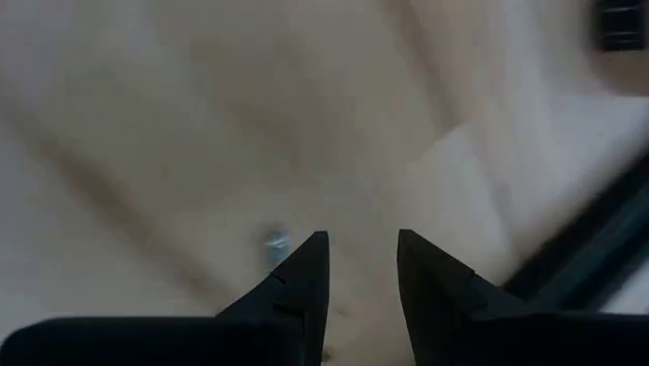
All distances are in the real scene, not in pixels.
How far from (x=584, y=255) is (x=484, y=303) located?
0.675 feet

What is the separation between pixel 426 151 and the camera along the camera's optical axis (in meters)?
0.16

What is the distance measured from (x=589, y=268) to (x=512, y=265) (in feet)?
0.17

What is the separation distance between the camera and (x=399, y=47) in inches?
5.56

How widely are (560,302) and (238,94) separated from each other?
230mm

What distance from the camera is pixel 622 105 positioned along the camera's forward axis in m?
0.21

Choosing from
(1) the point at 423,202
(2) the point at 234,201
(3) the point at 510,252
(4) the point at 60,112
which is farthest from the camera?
(3) the point at 510,252

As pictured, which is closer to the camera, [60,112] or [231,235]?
[60,112]

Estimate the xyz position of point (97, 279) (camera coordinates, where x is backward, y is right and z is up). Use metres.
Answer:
(-0.121, -0.082, -0.035)

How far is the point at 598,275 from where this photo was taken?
223 mm

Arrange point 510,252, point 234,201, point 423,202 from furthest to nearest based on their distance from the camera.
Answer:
point 510,252 → point 423,202 → point 234,201

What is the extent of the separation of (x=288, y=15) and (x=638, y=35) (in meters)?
0.18

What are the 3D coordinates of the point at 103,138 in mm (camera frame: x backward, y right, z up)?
(-110, -73, 14)

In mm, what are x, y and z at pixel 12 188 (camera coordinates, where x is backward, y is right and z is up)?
(-104, -97, -2)

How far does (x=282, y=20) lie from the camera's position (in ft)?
0.40

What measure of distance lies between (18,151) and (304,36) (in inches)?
3.94

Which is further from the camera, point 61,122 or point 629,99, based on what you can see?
point 629,99

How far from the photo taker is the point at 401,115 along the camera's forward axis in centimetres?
15.1

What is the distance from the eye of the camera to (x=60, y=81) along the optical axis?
0.333 feet

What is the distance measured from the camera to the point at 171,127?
0.383ft

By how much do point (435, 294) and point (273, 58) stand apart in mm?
96

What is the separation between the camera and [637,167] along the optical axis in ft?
0.76

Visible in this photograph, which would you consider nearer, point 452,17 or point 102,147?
point 102,147
